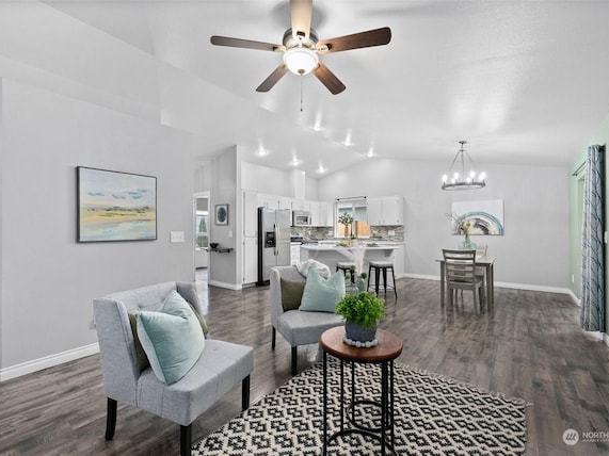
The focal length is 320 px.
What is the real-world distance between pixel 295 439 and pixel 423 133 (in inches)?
182

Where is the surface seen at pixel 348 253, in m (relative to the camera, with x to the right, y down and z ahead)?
(0.69, 0.40, 5.05)

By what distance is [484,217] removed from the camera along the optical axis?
273 inches

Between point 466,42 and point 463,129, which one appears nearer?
point 466,42

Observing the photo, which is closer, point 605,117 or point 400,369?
point 400,369

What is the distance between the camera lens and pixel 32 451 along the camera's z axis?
1774 mm

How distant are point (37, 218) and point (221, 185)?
4021 millimetres

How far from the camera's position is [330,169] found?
897 centimetres

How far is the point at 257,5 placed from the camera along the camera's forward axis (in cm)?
228

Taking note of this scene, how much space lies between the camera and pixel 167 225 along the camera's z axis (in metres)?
3.89

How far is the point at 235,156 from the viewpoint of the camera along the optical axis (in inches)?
251

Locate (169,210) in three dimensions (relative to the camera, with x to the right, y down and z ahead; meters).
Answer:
(-1.67, -0.22, 3.89)

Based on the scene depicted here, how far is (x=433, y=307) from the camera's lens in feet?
16.4

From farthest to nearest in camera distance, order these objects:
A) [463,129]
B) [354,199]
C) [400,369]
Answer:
1. [354,199]
2. [463,129]
3. [400,369]

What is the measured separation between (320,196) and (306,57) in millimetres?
7421

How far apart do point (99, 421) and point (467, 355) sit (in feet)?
10.3

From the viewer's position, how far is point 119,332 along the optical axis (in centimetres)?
177

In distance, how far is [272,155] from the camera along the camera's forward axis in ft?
23.3

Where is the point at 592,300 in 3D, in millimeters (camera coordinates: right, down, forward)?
(3189, 808, 3560)

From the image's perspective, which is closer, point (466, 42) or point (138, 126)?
point (466, 42)

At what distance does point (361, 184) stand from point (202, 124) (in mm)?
4845

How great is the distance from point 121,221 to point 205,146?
324 cm

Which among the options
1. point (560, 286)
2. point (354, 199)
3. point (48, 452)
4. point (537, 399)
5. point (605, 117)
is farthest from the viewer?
point (354, 199)
